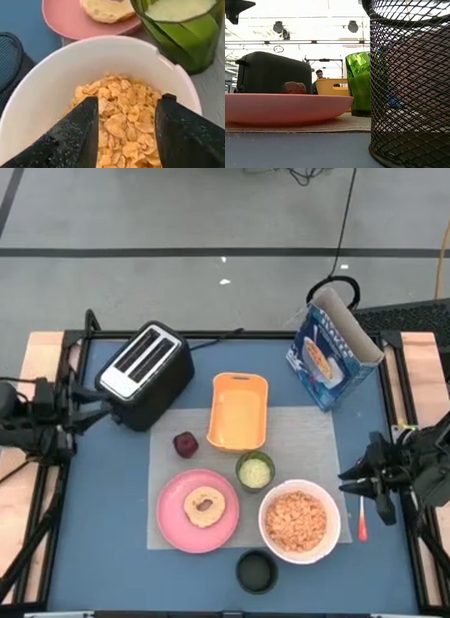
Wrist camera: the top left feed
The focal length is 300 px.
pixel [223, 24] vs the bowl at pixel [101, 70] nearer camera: The bowl at pixel [101, 70].
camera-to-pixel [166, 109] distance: 94mm.
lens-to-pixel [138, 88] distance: 293mm.
